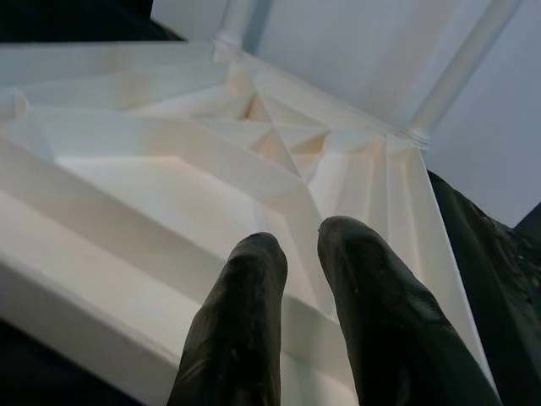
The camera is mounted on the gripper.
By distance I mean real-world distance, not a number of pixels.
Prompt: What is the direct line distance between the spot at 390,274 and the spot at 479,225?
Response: Roughly 50.0 cm

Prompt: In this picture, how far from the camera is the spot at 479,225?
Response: Roughly 48.7 cm

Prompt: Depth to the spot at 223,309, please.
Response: Roughly 6.4 cm

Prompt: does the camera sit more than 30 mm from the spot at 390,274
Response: Yes

